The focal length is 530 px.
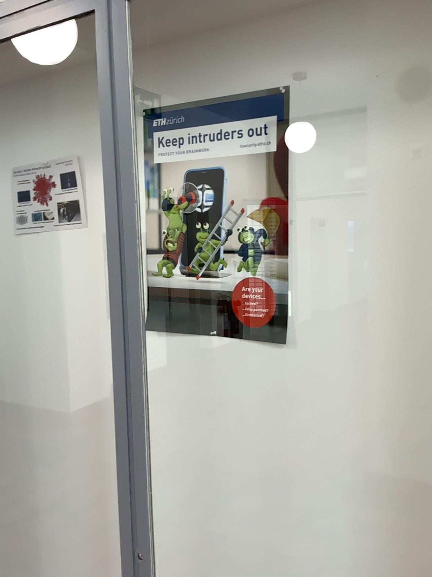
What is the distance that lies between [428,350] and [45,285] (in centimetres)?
115

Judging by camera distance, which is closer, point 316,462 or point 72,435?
point 316,462

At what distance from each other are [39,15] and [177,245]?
0.61m

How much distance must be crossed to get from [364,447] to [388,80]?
795 millimetres

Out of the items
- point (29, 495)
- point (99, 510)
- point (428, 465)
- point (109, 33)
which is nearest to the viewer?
point (109, 33)

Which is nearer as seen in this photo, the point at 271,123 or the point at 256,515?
the point at 271,123

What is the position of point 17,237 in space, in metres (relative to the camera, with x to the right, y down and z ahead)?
(-0.65, -0.16, 1.73)

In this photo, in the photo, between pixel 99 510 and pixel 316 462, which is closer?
pixel 316 462

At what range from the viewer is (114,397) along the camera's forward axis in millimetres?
1047

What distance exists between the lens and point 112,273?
1.01 metres

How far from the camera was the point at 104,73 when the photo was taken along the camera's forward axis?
98cm

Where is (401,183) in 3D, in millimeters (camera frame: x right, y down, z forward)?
(386, -219, 1098)

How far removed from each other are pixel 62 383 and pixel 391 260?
3.53 feet

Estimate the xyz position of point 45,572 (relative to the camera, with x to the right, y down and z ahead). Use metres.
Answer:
(-0.57, 0.95, 1.80)

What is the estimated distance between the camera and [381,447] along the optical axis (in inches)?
46.3

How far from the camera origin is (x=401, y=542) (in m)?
1.17

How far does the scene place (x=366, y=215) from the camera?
3.75 ft

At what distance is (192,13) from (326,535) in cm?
124

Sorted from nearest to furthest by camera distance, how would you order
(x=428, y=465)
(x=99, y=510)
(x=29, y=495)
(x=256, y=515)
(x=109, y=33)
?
(x=109, y=33) < (x=428, y=465) < (x=256, y=515) < (x=99, y=510) < (x=29, y=495)

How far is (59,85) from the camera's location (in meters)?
1.54

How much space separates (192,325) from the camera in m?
1.40

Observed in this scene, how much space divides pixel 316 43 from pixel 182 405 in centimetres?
96

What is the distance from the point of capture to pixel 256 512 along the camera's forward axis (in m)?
1.35
